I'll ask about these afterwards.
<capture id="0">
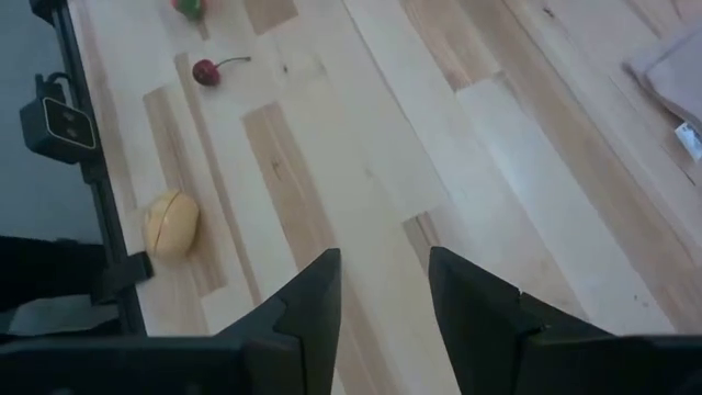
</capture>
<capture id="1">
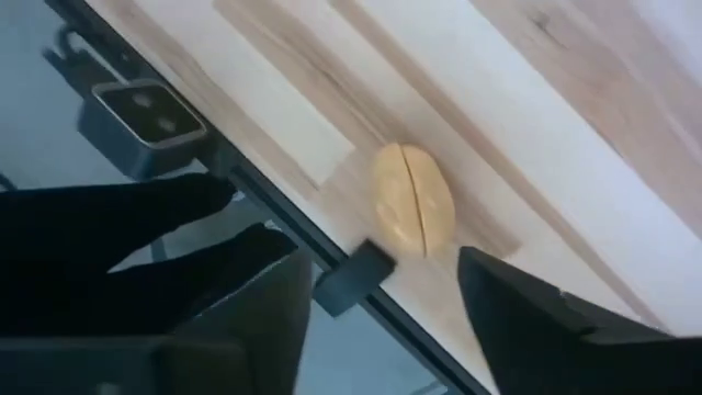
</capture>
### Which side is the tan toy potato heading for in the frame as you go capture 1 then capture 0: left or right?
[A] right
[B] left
B

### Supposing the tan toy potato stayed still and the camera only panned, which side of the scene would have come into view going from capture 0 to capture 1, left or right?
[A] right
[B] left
B

